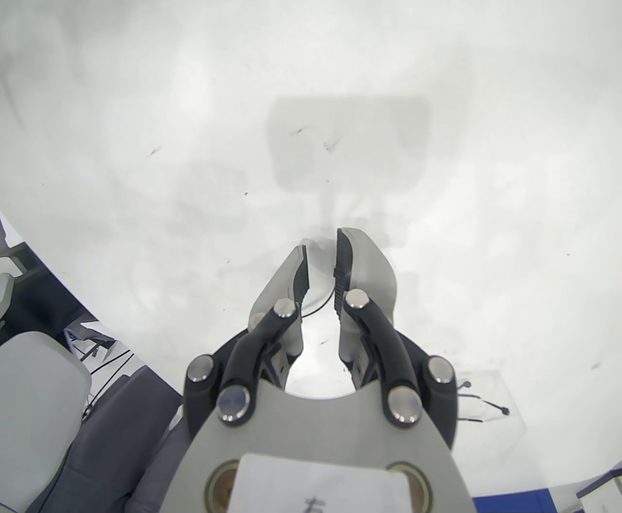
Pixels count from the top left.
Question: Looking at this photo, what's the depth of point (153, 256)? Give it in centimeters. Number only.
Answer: 15.0

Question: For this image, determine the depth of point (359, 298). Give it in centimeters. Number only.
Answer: 8.3

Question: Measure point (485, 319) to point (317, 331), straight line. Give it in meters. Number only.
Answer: 0.112

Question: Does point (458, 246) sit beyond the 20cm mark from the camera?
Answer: no

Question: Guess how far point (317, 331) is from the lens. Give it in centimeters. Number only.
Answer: 17.3

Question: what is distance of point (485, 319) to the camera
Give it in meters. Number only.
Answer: 0.150

